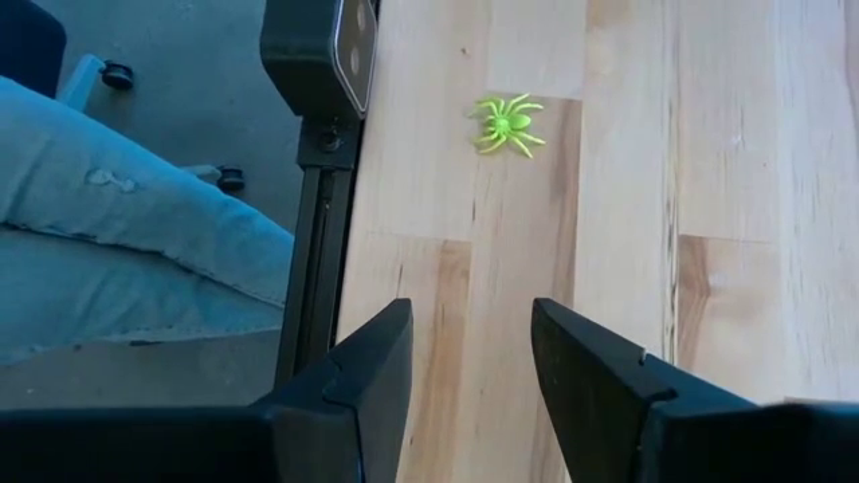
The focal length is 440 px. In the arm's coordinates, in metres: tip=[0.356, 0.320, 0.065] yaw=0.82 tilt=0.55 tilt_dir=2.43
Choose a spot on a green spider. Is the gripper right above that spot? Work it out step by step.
Green spider: at (506, 124)
Where the gripper would land: (470, 319)
Error right in the image ≈ 0.016 m
Error up in the image ≈ 0.084 m
Image right, in the arm's axes = (cos(yaw), sin(yaw)) = (cos(0.82), sin(0.82)) = (0.682, 0.731)
Image up, in the arm's axes = (-sin(yaw), cos(yaw)) = (-0.731, 0.682)
Move = error right × image right + error up × image up = 0.016 × (0.682, 0.731) + 0.084 × (-0.731, 0.682) = (-0.050, 0.069) m
Target = tip + move = (0.356, 0.320) + (-0.050, 0.069) = (0.306, 0.389) m
Distance to move = √((-0.050)² + 0.069²) = 0.085 m
Lined up (within 0.02 m)? 0.085 ≥ 0.02, so no
